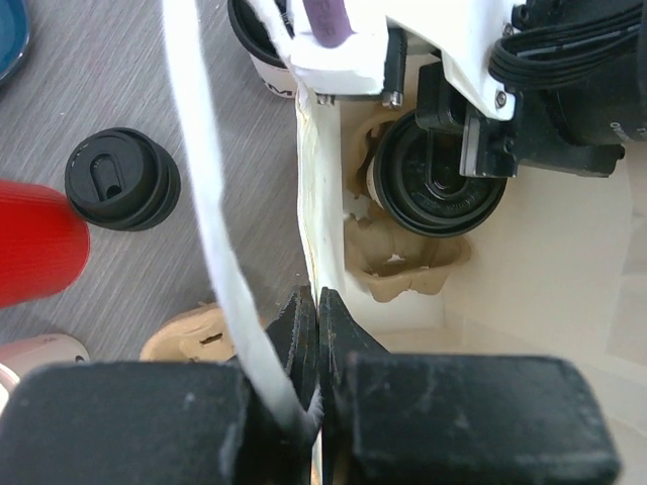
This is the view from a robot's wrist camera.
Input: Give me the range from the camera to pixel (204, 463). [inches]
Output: 1.2
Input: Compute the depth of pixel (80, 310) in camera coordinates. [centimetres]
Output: 36.8
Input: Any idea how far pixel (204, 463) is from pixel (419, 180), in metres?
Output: 0.239
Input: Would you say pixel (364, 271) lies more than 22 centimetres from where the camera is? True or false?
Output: True.
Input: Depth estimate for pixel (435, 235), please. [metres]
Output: 0.259
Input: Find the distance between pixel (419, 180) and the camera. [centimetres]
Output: 25.1
